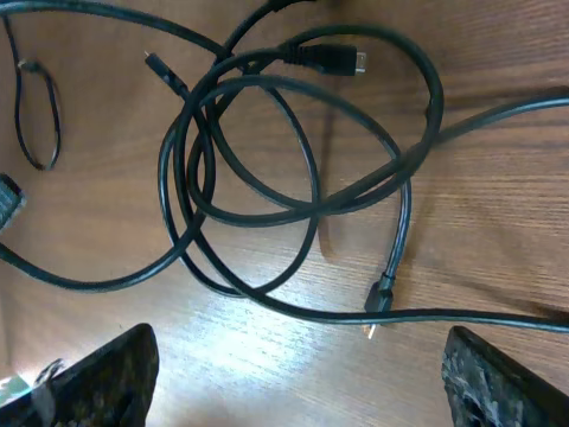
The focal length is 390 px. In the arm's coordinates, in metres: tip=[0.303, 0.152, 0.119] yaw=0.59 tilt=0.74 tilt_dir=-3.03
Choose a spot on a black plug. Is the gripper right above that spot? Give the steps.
Black plug: pixel (334, 59)
Going straight down, the gripper lands at: (461, 259)
Error right in the picture ≈ -0.068 m
Error up in the picture ≈ 0.106 m
Picture right, in the arm's axes = (cos(yaw), sin(yaw)) = (cos(0.59), sin(0.59)) = (0.831, 0.556)
Picture up, in the arm's axes = (-sin(yaw), cos(yaw)) = (-0.556, 0.831)
Move = error right × picture right + error up × picture up = -0.068 × (0.831, 0.556) + 0.106 × (-0.556, 0.831) = (-0.115, 0.050) m
New position = tip + move = (0.303, 0.152) + (-0.115, 0.050) = (0.188, 0.202) m
Length of the move = √((-0.115)² + 0.050²) = 0.125 m
Lined up (within 0.02 m)? 0.125 ≥ 0.02, so no
